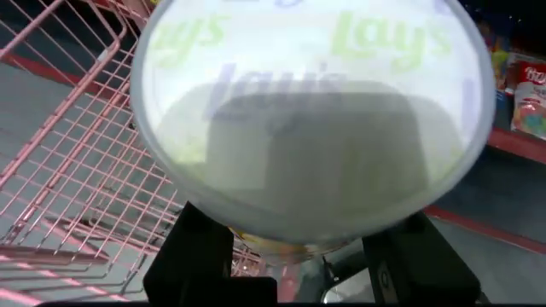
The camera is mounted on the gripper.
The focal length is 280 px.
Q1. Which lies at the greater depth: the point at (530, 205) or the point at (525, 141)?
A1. the point at (530, 205)

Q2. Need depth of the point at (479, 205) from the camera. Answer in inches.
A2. 38.2 inches

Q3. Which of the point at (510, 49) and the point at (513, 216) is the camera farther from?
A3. the point at (513, 216)

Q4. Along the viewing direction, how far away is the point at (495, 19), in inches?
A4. 25.1 inches

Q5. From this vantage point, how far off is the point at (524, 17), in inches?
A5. 25.0 inches

